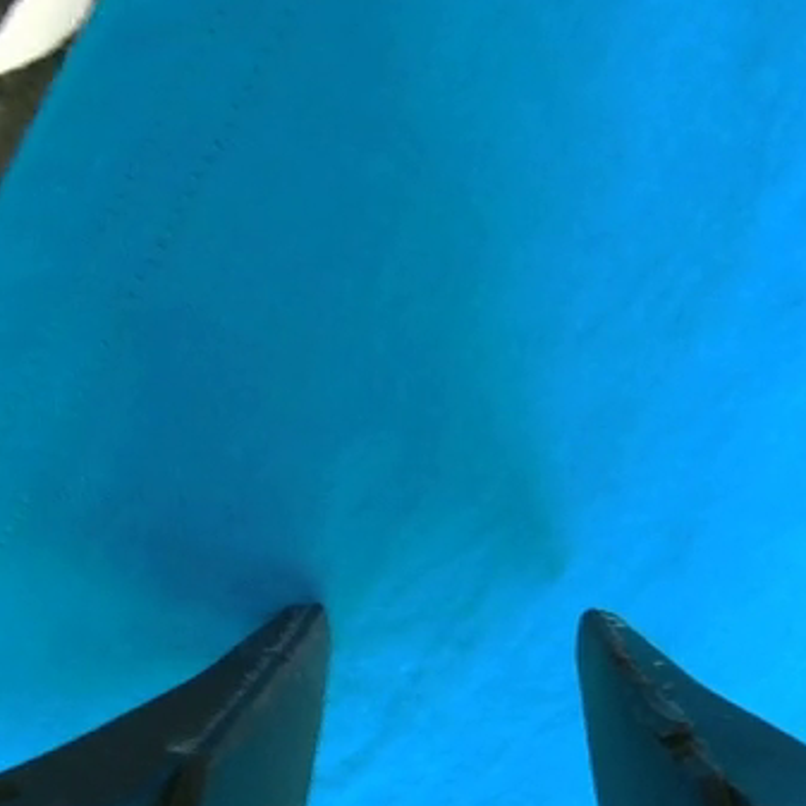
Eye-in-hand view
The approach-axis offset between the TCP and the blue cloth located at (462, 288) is thirty-one millimetres.
